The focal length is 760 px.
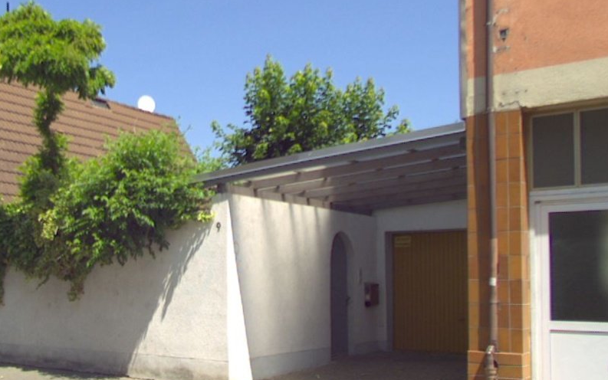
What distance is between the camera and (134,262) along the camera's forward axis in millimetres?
10989

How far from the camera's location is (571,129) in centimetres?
876

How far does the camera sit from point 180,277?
10573 millimetres

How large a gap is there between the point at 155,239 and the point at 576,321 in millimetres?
5343

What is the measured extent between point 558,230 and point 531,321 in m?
0.96

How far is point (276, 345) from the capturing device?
1106 cm

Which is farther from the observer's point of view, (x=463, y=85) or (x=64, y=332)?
(x=64, y=332)

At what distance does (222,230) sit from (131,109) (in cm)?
1430

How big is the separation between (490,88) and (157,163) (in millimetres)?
4389

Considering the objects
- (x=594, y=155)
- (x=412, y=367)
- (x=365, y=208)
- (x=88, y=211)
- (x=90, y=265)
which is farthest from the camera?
(x=365, y=208)

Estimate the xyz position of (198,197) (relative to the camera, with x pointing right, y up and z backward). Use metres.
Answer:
(-1.47, -0.09, -10.59)

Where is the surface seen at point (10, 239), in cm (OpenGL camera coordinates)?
(-476, -76, -1185)

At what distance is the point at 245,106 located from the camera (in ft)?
54.3

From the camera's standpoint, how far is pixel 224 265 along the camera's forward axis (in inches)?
402

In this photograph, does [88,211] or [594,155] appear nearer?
[594,155]

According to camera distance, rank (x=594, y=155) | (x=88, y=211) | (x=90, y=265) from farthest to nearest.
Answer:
(x=90, y=265) > (x=88, y=211) > (x=594, y=155)

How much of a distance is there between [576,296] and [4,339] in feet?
29.0

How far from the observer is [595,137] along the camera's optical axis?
8.56m

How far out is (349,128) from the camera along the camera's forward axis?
1693cm

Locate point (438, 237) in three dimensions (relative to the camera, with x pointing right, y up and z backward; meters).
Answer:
(2.31, -0.84, -14.32)

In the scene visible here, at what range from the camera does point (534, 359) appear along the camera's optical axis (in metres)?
8.46

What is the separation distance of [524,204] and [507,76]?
1.33 m

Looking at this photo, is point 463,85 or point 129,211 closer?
point 463,85
